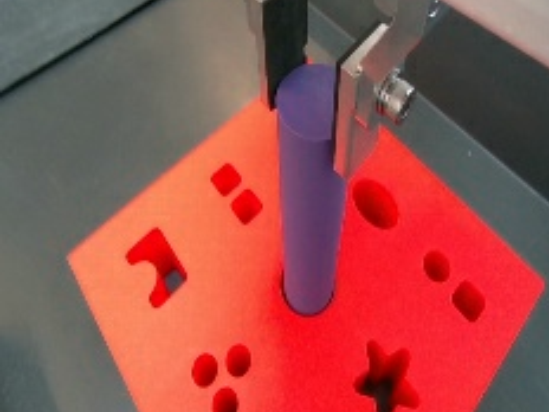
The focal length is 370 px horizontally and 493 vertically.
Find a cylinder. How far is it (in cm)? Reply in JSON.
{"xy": [313, 195], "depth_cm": 16.3}
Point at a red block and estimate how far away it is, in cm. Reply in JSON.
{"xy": [237, 394], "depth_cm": 21.1}
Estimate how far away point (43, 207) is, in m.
0.326
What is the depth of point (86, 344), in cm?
27.3
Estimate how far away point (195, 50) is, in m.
0.418
